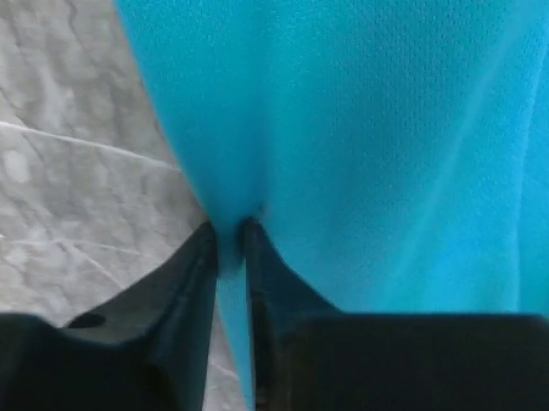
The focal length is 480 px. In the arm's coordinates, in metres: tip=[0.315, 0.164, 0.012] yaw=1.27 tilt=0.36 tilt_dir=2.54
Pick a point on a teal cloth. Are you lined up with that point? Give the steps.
Teal cloth: pixel (381, 66)
Going straight down, the gripper lands at: (229, 231)
Gap right in the picture ~ 0.040 m
Gap up in the picture ~ 0.053 m
Picture right, in the arm's axes = (cos(yaw), sin(yaw)) = (cos(1.27), sin(1.27)) = (0.296, 0.955)
Picture up, in the arm's axes = (-sin(yaw), cos(yaw)) = (-0.955, 0.296)
Move = gap right * picture right + gap up * picture up = 0.040 * (0.296, 0.955) + 0.053 * (-0.955, 0.296) = (-0.039, 0.054) m
New position = tip + move = (0.315, 0.164) + (-0.039, 0.054) = (0.276, 0.218) m
Length of the move = sqrt((-0.039)**2 + 0.054**2) = 0.067 m
Lined up (within 0.02 m)? 0.067 >= 0.02, so no
